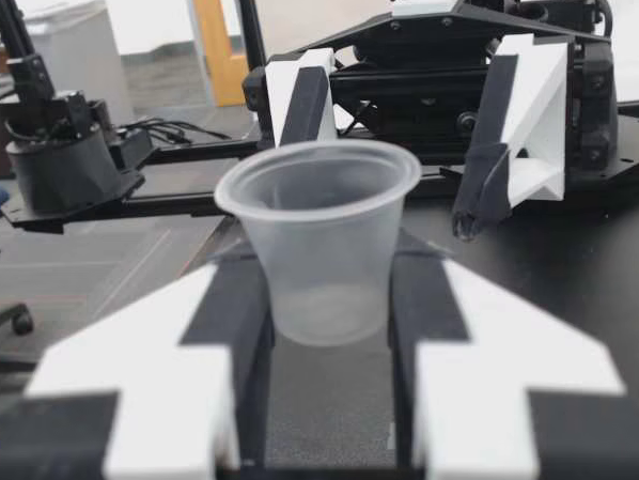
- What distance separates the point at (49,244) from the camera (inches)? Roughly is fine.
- Close to 103in.
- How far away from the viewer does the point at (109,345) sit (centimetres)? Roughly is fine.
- Looks like 7cm.
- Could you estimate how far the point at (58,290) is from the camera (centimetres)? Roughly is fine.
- 221cm from the camera.
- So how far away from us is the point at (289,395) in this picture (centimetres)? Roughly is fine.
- Around 40cm.
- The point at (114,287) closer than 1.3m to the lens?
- No.
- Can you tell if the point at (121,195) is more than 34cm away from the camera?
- Yes.
